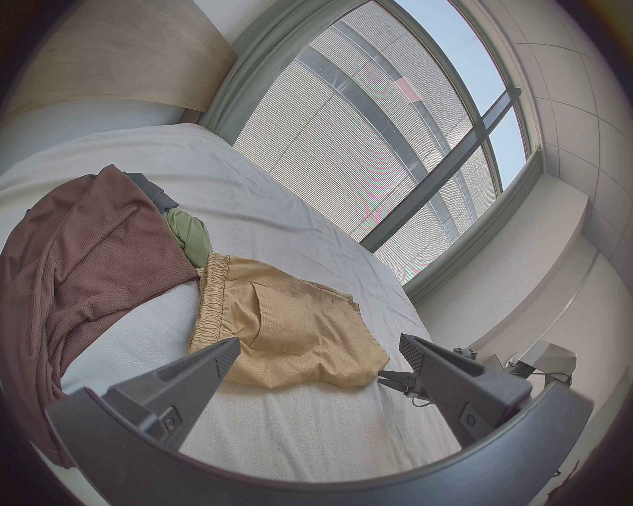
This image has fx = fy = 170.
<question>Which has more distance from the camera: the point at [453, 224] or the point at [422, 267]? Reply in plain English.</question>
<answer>In this photo, of the point at [422, 267] and the point at [453, 224], the more distant one is the point at [422, 267].</answer>
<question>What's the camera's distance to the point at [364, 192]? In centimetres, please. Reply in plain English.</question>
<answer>Looking through the camera, the point at [364, 192] is about 129 centimeters away.</answer>
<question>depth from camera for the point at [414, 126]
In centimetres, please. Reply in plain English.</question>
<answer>The scene depth at the point at [414, 126] is 102 centimeters.</answer>
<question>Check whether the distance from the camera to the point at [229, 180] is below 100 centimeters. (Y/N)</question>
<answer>Y</answer>
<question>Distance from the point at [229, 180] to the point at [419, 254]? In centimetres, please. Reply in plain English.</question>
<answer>Taking depth into account, the point at [419, 254] and the point at [229, 180] are 177 centimeters apart.</answer>
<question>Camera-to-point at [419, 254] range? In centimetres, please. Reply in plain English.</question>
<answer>Judging by eye, the point at [419, 254] is 161 centimeters from the camera.</answer>
